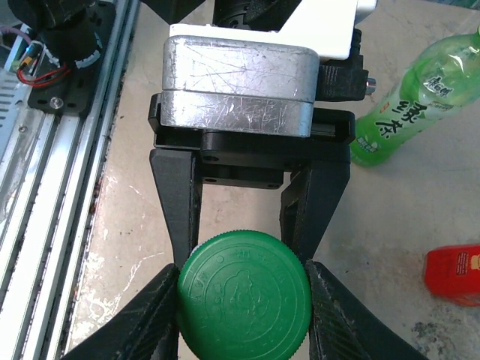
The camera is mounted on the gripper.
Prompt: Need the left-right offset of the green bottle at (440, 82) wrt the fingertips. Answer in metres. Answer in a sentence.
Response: In the left-right direction, the green bottle at (440, 82) is displaced from the claw by 0.177m to the right.

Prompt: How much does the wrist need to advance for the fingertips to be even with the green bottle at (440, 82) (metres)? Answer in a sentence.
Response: The axial distance from the jaws to the green bottle at (440, 82) is 0.206m.

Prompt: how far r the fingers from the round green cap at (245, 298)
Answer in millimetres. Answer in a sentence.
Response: The round green cap at (245, 298) sits 15mm from the gripper's fingertips.

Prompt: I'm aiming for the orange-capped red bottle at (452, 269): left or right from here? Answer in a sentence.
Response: To bring the tool in line with the orange-capped red bottle at (452, 269), nudge it right.

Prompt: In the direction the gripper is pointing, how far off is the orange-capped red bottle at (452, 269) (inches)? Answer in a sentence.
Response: Along the gripper's pointing direction, the orange-capped red bottle at (452, 269) lies ahead of the fingertips by 6.8in.

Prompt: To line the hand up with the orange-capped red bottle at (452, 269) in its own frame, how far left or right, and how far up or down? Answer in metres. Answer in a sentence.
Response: The alignment correction needed for the orange-capped red bottle at (452, 269) in the end effector's frame is 0.233m to the right and 0.167m down.

